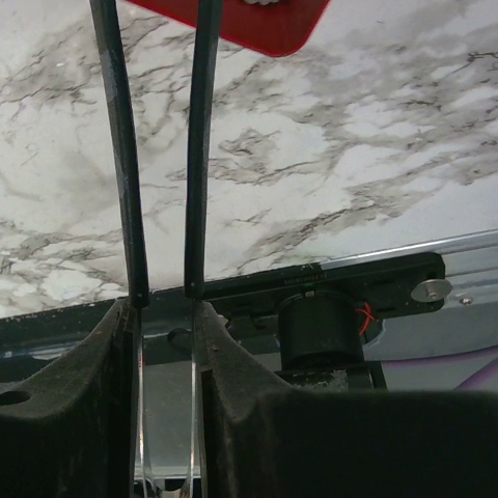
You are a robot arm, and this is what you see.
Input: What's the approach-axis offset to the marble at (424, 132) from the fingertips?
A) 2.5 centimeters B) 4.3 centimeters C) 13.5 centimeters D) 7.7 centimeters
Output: C) 13.5 centimeters
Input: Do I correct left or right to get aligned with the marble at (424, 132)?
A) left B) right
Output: B) right
